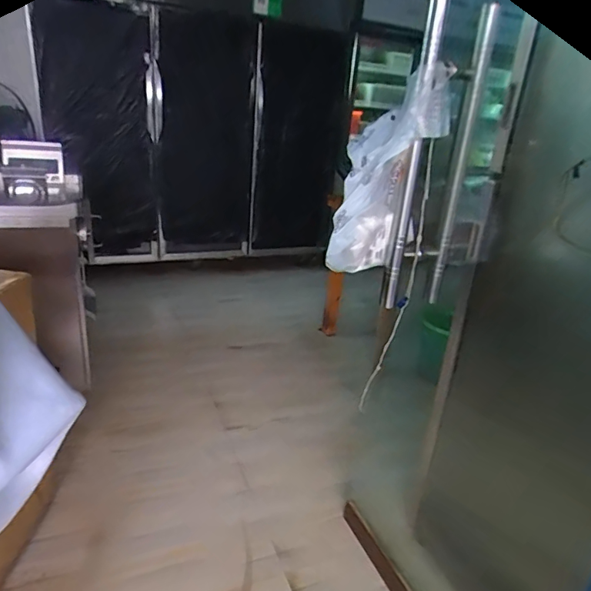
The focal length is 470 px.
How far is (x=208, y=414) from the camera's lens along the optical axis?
1.764 meters

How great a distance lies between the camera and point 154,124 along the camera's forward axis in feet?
7.763

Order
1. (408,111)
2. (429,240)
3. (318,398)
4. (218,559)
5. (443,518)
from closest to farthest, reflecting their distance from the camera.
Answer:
(408,111)
(429,240)
(218,559)
(443,518)
(318,398)

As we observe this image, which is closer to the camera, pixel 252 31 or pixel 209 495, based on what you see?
pixel 209 495

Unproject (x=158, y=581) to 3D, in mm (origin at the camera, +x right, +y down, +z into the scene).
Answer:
(-335, 702, 1151)

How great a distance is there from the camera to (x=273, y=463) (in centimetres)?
155.5

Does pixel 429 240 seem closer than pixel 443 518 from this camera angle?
Yes

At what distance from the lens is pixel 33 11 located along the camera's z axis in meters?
1.981

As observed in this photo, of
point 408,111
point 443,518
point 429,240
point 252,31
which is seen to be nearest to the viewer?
point 408,111

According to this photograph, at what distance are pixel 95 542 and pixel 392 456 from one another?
910 mm

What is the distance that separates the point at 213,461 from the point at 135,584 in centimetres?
46.3

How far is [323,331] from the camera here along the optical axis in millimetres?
2435

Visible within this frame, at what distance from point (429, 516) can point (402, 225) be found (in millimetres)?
906

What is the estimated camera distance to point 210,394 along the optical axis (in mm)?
1853

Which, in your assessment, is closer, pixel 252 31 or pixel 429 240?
pixel 429 240

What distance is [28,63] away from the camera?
2.069 meters

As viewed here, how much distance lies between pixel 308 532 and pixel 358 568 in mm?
161

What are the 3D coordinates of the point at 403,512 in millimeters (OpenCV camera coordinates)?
(316, 636, 1372)

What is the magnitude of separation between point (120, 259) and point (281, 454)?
160.7 centimetres

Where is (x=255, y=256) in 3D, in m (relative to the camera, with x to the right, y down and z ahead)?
(-0.246, -0.241, 2.909)

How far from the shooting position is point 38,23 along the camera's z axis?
2.010 metres

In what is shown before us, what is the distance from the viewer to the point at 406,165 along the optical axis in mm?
848

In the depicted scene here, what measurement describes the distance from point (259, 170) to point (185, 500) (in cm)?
186.7
